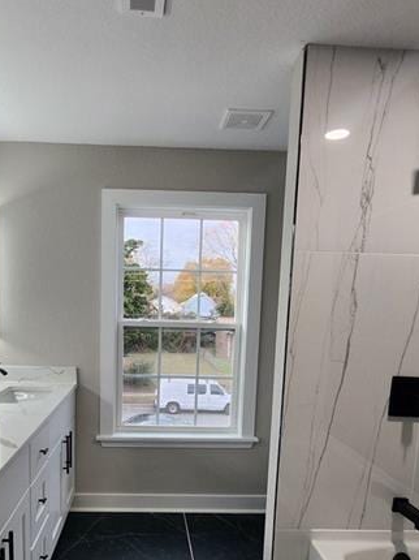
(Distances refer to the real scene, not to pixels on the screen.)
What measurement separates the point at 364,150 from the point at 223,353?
1.48 meters

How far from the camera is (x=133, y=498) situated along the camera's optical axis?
2425 millimetres

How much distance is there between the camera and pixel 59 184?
8.47 ft

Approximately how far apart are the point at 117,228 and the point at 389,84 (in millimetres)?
1592

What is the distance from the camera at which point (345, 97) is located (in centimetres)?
182

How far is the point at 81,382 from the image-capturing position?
8.18ft

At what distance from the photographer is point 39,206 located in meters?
2.55

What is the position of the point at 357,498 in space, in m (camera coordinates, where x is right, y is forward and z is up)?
(0.64, 1.68, -0.97)

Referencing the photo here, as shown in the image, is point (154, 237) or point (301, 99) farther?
point (154, 237)

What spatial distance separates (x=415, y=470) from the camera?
5.73ft

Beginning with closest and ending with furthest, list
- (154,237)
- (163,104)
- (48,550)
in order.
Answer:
(48,550) < (163,104) < (154,237)

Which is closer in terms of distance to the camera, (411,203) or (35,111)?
(411,203)

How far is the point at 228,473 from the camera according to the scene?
8.46ft

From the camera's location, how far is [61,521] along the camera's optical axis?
197 centimetres

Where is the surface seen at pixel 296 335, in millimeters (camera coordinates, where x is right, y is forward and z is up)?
(348, 1707, -256)

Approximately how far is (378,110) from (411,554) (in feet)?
6.12

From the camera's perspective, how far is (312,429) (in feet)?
5.53

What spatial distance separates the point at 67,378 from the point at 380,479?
73.7 inches

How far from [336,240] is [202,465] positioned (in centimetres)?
173

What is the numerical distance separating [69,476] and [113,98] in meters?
2.14

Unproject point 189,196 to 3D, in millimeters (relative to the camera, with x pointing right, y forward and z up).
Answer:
(-162, 2691, 502)

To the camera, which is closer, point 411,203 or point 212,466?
point 411,203

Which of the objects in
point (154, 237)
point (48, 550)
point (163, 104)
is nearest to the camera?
point (48, 550)
